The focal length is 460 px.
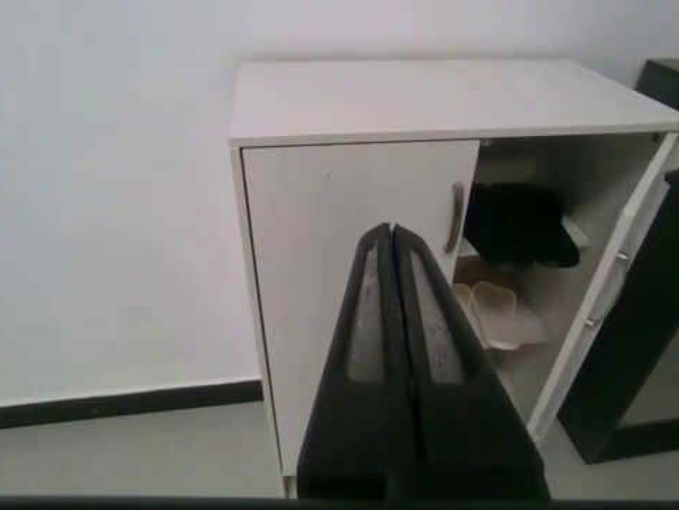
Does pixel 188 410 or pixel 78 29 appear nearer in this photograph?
pixel 78 29

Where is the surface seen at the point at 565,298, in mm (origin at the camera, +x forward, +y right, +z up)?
(724, 359, -68)

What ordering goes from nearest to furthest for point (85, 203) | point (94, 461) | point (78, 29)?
point (78, 29), point (85, 203), point (94, 461)

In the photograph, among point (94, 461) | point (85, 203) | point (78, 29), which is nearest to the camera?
point (78, 29)

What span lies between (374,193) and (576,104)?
255 mm

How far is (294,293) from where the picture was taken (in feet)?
1.727

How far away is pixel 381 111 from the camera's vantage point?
0.468 m

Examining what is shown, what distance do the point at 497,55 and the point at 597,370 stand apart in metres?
0.605

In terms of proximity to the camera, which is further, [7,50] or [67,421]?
[67,421]

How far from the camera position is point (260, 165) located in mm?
428

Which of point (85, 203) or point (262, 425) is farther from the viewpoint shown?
point (262, 425)

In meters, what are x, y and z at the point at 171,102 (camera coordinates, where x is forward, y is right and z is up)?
(0.657, -0.233, 0.212)

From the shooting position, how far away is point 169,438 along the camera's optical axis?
3.239 feet

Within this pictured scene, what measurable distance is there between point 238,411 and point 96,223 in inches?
20.24

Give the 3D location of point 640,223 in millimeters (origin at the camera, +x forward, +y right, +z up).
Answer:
(559, 371, 39)

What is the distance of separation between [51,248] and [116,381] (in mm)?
339

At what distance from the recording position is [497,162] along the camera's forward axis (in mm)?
786

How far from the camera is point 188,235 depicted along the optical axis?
785 millimetres

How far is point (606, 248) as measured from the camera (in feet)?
1.955

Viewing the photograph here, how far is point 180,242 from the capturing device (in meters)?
0.791

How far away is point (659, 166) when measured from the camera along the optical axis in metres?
0.508

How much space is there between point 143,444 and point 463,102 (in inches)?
36.05

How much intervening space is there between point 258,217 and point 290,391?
0.931 ft
